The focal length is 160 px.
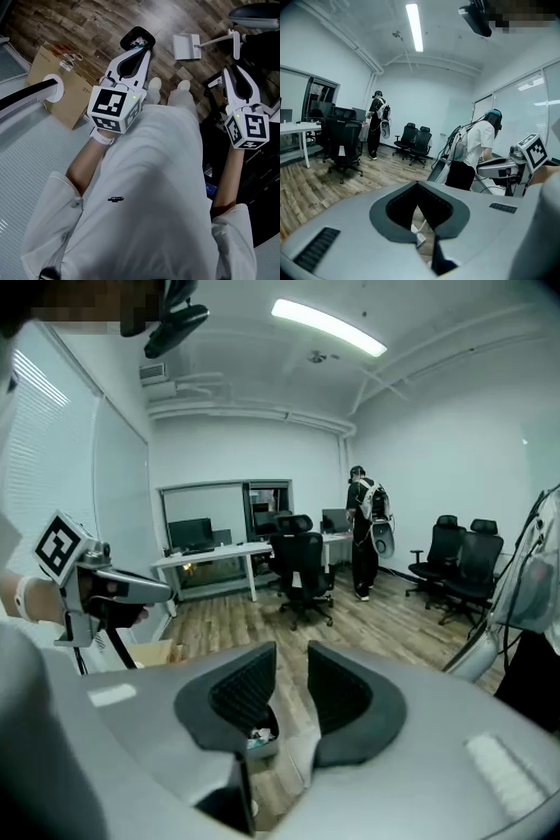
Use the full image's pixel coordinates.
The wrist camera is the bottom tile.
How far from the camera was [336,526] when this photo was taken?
9.666 feet

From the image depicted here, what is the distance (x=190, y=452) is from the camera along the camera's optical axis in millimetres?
2127

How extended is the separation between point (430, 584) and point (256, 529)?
2790mm

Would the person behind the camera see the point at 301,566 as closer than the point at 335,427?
Yes

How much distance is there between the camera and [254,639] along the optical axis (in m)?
1.572

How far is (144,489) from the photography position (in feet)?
5.551

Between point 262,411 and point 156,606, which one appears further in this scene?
point 262,411

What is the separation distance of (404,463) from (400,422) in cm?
72.1

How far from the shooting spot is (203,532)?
2.274m

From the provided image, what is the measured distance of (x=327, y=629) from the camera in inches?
62.72

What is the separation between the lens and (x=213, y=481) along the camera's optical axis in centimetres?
236.4

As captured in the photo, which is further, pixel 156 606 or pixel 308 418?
pixel 308 418

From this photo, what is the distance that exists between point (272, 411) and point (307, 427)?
82.5 cm

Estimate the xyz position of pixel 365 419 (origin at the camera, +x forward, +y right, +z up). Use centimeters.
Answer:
(242.6, 162.9, 279.5)

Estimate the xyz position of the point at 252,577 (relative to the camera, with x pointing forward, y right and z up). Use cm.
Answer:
(221.0, -37.7, -22.9)

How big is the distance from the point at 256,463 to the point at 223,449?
0.576 meters

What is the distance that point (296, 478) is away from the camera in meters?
2.762

